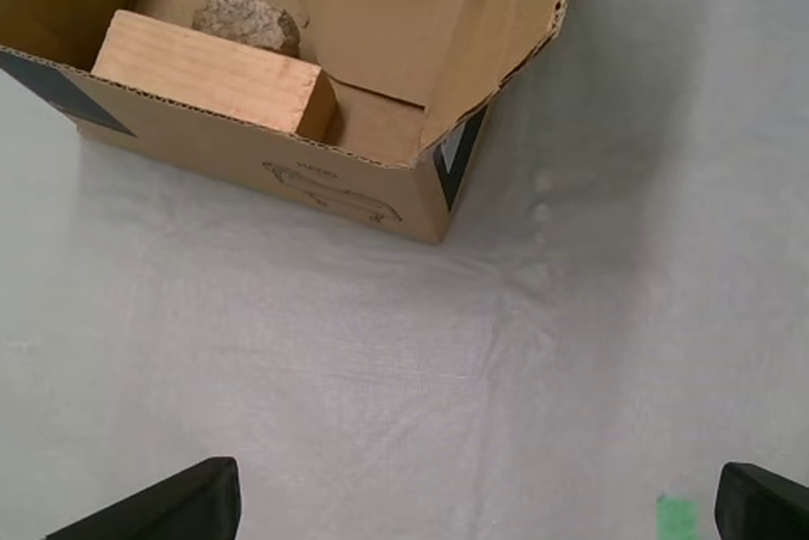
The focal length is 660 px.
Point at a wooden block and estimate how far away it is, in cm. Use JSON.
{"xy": [215, 77], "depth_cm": 30.3}
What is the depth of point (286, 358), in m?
0.329
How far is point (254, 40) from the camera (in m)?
0.325
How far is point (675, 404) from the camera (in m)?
0.305
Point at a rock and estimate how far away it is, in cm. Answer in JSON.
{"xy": [247, 19], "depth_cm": 32.7}
